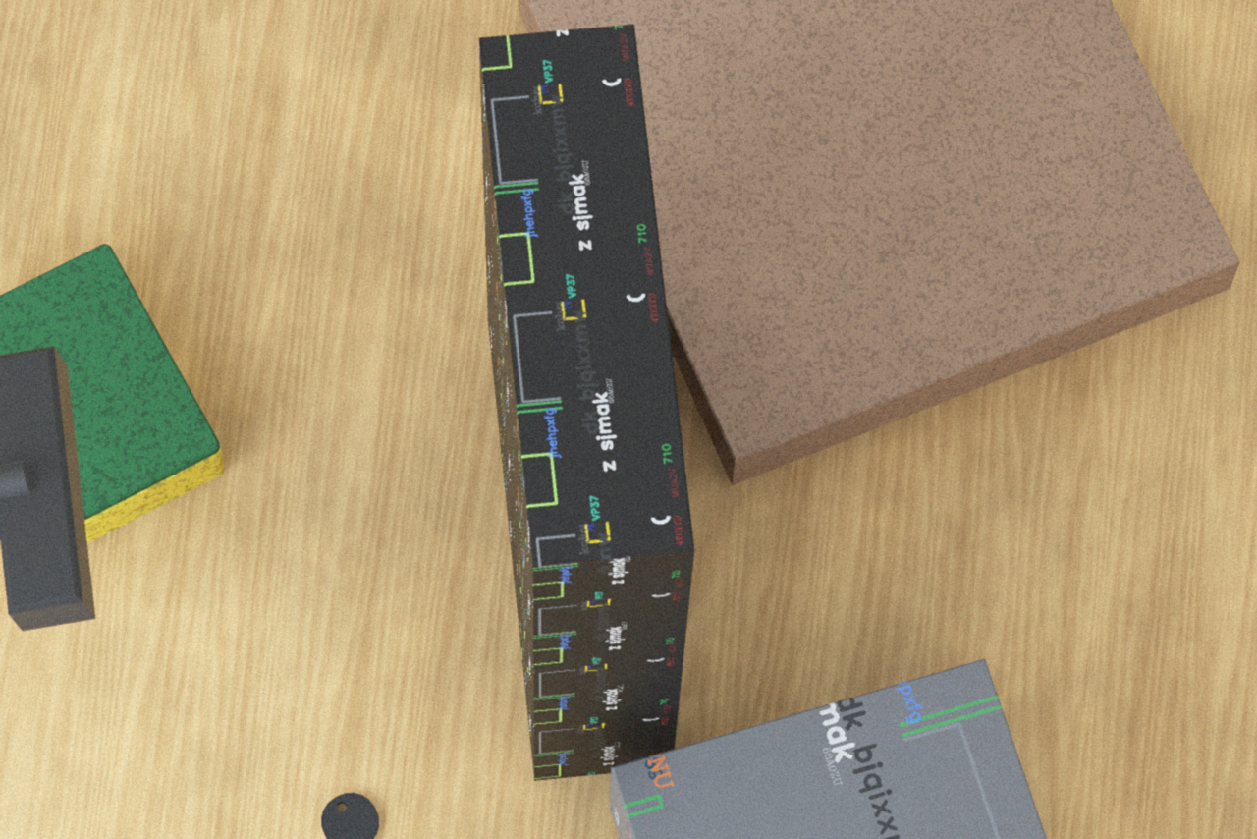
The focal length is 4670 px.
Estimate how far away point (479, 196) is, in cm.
197.0
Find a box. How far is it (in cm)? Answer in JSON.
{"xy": [584, 397], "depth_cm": 163.0}
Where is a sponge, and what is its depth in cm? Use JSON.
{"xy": [114, 388], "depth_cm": 190.2}
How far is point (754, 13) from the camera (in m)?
1.96
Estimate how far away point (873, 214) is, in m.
1.94
